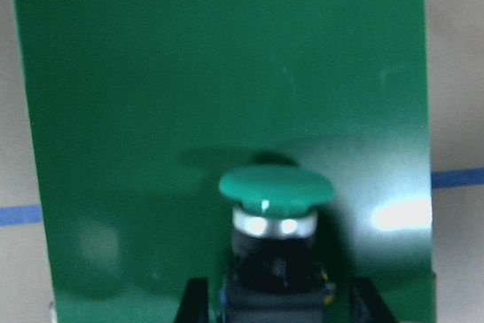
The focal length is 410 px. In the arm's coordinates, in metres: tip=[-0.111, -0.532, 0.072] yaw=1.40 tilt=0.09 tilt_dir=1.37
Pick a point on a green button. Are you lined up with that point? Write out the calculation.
Green button: pixel (270, 191)
Where the gripper would land: (282, 296)
Offset right in the image: about -0.007 m
Offset up in the image: about 0.045 m
Image right, in the arm's axes = (cos(yaw), sin(yaw)) = (cos(1.40), sin(1.40)) = (0.170, 0.985)
Image up, in the arm's axes = (-sin(yaw), cos(yaw)) = (-0.985, 0.170)
Move = offset right * image right + offset up * image up = -0.007 * (0.170, 0.985) + 0.045 * (-0.985, 0.170) = (-0.046, 0.001) m
New position = tip + move = (-0.111, -0.532) + (-0.046, 0.001) = (-0.157, -0.531) m
Distance to move = sqrt((-0.046)^2 + 0.001^2) = 0.046 m
Lined up (within 0.02 m)? 0.046 >= 0.02, so no
